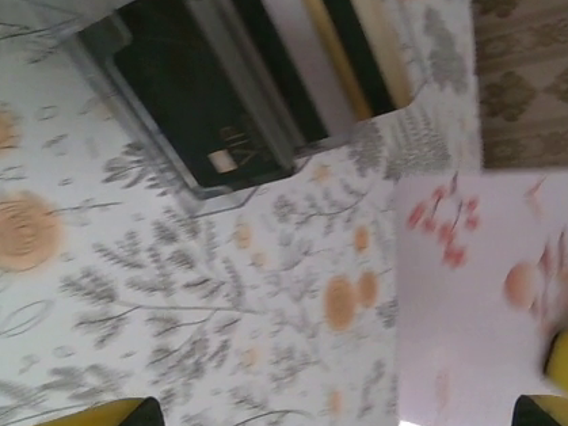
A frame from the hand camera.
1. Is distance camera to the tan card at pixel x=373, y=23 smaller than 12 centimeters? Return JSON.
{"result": false}
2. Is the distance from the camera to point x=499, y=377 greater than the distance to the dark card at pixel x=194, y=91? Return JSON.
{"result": false}
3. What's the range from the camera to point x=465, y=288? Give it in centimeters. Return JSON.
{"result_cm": 12.7}
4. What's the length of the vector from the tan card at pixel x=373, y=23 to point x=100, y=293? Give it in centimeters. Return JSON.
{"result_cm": 16.4}
